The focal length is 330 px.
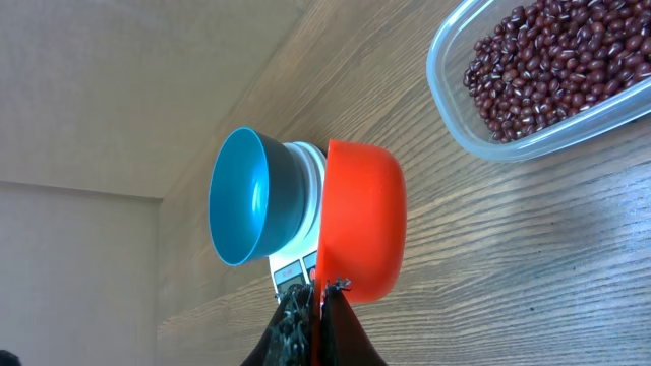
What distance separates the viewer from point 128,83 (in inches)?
23.52

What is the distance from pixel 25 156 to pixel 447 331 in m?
0.912

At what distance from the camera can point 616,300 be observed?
202 millimetres

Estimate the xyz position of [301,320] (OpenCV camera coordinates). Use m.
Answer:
(-0.005, 0.030, 0.070)

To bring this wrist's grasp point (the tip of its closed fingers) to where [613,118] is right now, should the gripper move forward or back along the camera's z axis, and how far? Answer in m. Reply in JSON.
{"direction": "forward", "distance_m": 0.064}

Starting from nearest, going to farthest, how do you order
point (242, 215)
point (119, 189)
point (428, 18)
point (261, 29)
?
point (428, 18), point (242, 215), point (261, 29), point (119, 189)

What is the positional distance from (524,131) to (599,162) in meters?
0.054

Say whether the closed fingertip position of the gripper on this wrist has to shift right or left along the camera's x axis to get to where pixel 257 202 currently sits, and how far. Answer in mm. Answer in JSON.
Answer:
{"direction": "left", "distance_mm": 94}

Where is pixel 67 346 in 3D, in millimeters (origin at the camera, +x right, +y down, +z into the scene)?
(-642, 415, 823)

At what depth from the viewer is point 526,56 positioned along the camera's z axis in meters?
0.213

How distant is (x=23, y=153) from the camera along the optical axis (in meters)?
0.720

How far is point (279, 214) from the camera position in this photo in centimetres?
35.1

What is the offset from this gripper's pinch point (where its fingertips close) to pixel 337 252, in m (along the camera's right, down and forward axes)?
(0.005, -0.013, 0.006)

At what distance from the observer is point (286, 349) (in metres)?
0.060

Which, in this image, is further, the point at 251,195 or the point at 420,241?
the point at 251,195

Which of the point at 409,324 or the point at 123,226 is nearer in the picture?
the point at 409,324

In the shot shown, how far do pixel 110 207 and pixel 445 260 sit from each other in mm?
1002

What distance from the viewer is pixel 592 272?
212 mm

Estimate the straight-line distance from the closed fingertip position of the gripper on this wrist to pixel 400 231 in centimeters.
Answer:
3.4

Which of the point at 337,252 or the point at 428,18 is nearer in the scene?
the point at 337,252

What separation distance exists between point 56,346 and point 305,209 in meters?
0.852

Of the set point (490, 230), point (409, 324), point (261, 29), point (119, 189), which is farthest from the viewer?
point (119, 189)

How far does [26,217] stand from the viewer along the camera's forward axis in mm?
839

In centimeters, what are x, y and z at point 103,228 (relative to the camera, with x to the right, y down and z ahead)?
(-63.3, 13.6, 94.4)

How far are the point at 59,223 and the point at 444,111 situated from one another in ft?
3.405

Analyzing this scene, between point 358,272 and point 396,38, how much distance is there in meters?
0.330

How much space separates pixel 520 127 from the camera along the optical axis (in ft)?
0.716
